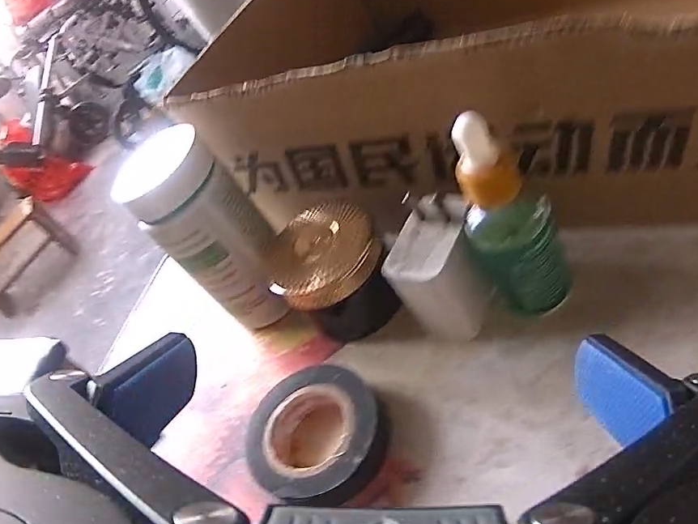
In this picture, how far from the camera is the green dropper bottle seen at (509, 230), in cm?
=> 22.9 cm
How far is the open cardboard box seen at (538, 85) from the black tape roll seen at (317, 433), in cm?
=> 17.8 cm
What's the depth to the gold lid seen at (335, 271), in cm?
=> 27.4 cm
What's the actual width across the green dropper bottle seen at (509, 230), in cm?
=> 3.4 cm
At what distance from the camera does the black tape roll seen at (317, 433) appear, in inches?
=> 10.3 in
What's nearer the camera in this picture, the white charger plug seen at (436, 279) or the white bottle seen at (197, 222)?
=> the white charger plug
